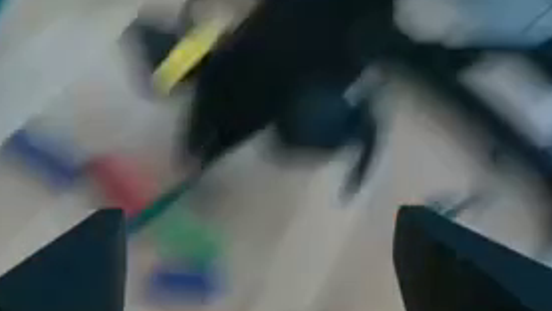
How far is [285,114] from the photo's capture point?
1.266 feet

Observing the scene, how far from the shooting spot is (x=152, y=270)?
40.8 cm

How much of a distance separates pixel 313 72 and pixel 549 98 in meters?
0.56

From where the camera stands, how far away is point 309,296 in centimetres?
46.8

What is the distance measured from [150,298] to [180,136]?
130 millimetres

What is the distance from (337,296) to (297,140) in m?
0.15

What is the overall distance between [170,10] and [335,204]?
0.21 meters

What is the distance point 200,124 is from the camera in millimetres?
423

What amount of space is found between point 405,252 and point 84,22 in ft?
1.42

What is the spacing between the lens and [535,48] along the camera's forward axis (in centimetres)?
62.8

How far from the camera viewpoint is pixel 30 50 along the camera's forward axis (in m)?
0.45

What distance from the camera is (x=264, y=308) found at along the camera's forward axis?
441 mm

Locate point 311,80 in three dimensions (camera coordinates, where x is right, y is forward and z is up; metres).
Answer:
(0.017, 0.327, 0.038)

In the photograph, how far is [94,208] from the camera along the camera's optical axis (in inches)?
16.09

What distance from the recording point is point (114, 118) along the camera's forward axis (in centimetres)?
45.4

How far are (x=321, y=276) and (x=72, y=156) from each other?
200 mm

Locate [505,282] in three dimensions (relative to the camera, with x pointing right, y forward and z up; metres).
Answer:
(0.027, 0.080, -0.015)

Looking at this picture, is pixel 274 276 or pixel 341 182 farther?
pixel 341 182

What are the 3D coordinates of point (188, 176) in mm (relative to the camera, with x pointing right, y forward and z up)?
(-65, 464, -15)
